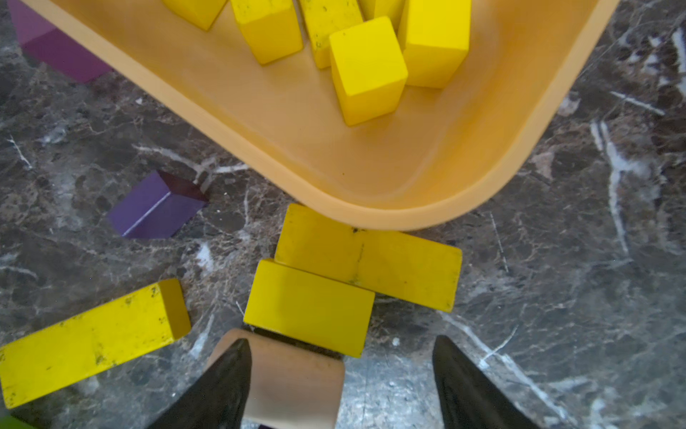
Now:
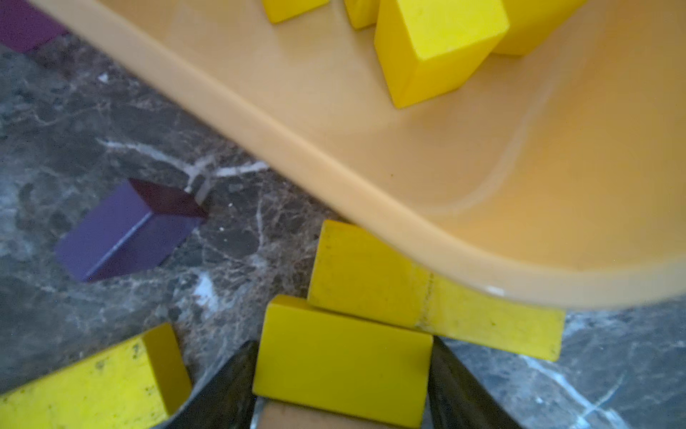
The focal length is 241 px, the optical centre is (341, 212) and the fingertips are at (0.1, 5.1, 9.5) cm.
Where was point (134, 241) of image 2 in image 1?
[158, 212]
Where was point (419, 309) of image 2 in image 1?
[353, 268]
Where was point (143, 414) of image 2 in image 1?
[156, 336]
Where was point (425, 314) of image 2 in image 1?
[357, 273]
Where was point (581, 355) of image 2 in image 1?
[483, 312]
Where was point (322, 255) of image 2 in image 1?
[286, 227]
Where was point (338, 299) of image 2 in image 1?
[296, 259]
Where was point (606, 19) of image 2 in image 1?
[496, 64]
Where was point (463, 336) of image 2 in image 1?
[384, 291]
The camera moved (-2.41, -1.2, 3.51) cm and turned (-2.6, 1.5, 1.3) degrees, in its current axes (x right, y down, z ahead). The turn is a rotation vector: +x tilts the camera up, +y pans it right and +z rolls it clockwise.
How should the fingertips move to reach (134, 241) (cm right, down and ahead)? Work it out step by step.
In image 1: (158, 212)
Lens distortion: small
Corrected for the turn = (158, 212) rotated by (2.6, -1.5, -1.3) degrees = (148, 205)
Parallax in y = 205 - 241 = -36 px
Pixels from centre = 205 - 212 = -7 px
Depth = (focal length * move down - pixels from centre * move ahead) / parallax = (241 * (-1.2) - (-7) * 3.51) / (-36) = (-289.2 - (-24.57)) / (-36) = -264.63 / (-36) = 7.4 cm
Right of the camera = (x - centre x) * depth / focal length = (134 - 341) * 7.4 / 241 = -6.4 cm
Down from the camera = (y - centre y) * depth / focal length = (241 - 212) * 7.4 / 241 = 0.9 cm
Offset = (right, down, depth) - fingertips = (-6.4, 0.9, 7.4) - (0.1, 5.1, 9.5) = (-6.5, -4.2, -2.1) cm
Would the fingertips close on that exact spot? no
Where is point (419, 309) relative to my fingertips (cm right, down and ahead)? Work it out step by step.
In image 1: (353, 268)
Lens distortion: small
Corrected for the turn = (353, 268) rotated by (2.6, -1.5, -1.3) degrees = (348, 256)
Parallax in x = 348 - 419 = -71 px
Pixels from centre = 348 - 341 = 7 px
Depth = (focal length * move right - pixels from centre * move ahead) / parallax = (241 * (-2.41) - 7 * 3.51) / (-71) = (-580.81 - 24.57) / (-71) = -605.38 / (-71) = 8.5 cm
Right of the camera ~ 2.8 cm
Down from the camera ~ 3.2 cm
Offset = (right, down, depth) - fingertips = (2.8, 3.2, 8.5) - (0.1, 5.1, 9.5) = (2.7, -1.9, -1.0) cm
Would the fingertips close on that exact spot? no
